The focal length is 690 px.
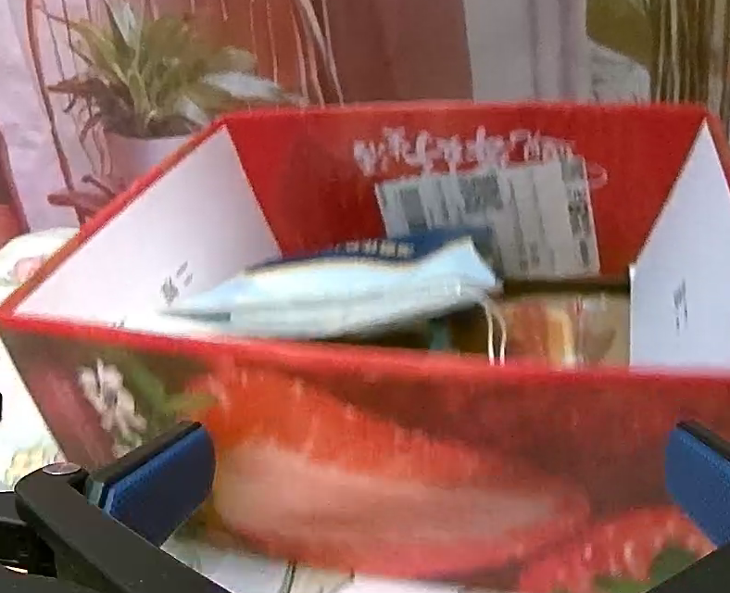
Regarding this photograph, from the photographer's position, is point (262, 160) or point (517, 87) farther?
point (517, 87)

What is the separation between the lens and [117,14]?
0.62 metres

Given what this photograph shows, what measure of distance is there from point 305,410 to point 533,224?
235 mm

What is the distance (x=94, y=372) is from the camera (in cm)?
26.4

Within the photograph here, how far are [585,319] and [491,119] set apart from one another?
5.25 inches

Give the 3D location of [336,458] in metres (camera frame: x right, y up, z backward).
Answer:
(-0.011, -0.057, -0.241)

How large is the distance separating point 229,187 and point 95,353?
21.4 centimetres

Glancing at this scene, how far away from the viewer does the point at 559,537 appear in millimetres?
233

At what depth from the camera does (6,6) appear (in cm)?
70.0

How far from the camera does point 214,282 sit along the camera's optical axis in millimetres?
423

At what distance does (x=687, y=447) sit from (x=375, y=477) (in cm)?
14.7

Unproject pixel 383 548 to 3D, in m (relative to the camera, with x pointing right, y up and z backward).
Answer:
(0.006, -0.103, -0.269)

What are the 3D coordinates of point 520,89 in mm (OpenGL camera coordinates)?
(122, 166, -525)

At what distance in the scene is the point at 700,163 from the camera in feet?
1.08

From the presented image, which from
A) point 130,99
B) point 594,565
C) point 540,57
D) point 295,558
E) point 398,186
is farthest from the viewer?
point 130,99

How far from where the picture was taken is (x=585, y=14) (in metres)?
0.47

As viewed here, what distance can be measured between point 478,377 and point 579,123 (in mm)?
228

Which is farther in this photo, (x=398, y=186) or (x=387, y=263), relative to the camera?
(x=398, y=186)

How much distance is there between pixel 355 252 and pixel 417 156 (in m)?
0.07

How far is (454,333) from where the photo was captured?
0.36m

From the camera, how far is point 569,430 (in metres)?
0.20

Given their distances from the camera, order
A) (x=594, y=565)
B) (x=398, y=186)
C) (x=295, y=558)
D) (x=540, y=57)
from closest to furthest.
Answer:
1. (x=594, y=565)
2. (x=295, y=558)
3. (x=398, y=186)
4. (x=540, y=57)
